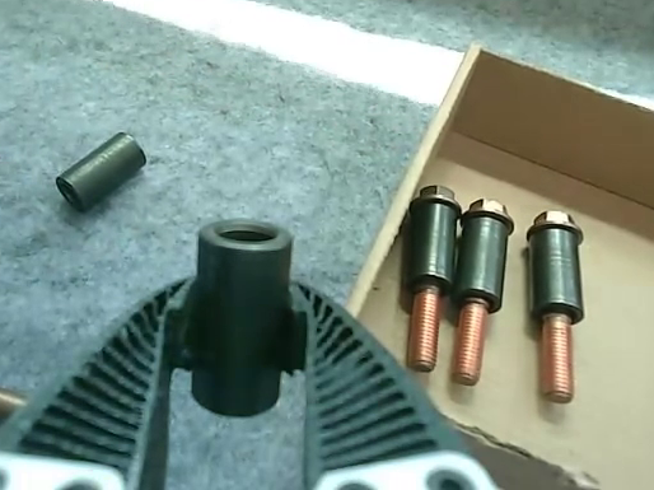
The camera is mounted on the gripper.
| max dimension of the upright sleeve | 39 millimeters |
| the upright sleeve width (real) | 23 millimeters |
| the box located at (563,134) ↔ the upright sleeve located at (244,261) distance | 202 millimeters |
